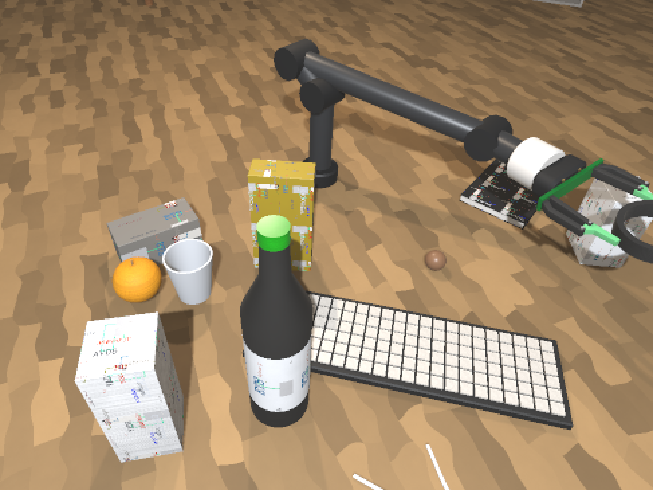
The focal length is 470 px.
What's the camera's distance to the box located at (132, 385)?
A: 80 cm B: 45 cm
B: 45 cm
How much farther from the camera is the book located at (502, 196) than the cup located at (185, 261)?
A: 21 cm B: 39 cm
A: 21 cm
Looking at this photo, what's the depth of the keyboard located at (440, 359)?
A: 66 cm B: 104 cm
A: 66 cm
Say the depth of the point at (223, 236).
A: 120 cm B: 171 cm C: 83 cm
C: 83 cm
How much distance separates the camera from the point at (382, 104)?
A: 80 cm B: 37 cm
A: 80 cm
Could you check if the point at (303, 32) is closer to the camera than 400 cm?
A: No B: Yes
B: Yes
